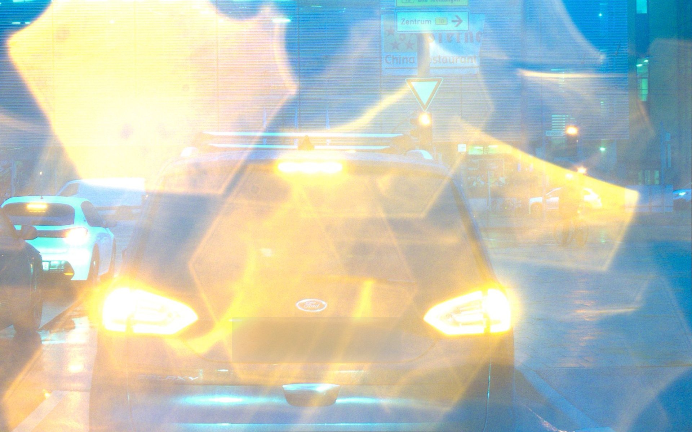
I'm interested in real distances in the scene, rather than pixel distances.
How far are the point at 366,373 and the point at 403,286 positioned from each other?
36 centimetres

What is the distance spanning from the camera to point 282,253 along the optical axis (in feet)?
15.5

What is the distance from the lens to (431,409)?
15.3 ft

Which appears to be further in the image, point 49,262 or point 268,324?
point 49,262

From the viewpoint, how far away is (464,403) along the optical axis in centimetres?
470

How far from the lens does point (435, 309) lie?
4644 millimetres

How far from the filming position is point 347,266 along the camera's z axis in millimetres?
4736

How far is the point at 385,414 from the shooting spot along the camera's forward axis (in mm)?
4670

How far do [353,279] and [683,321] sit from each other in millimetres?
9106

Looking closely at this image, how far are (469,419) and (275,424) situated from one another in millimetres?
735

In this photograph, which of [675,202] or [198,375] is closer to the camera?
[198,375]

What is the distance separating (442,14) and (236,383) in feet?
75.6

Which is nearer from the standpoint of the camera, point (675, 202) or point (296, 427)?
point (296, 427)

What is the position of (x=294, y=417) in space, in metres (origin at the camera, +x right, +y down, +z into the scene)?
(-0.19, 0.77, 4.67)

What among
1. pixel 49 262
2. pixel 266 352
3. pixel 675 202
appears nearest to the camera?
pixel 266 352

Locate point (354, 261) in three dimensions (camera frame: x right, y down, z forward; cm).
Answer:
(4, 19, 472)

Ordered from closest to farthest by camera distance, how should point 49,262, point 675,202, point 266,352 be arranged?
point 266,352
point 49,262
point 675,202

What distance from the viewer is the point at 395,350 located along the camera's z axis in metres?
4.70

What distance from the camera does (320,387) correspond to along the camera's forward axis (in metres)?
4.67

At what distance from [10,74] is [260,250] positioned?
2240cm

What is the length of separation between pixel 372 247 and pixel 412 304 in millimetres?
270

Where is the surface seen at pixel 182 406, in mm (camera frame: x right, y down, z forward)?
(-603, 728, 4627)

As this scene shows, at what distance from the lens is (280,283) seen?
15.5 feet
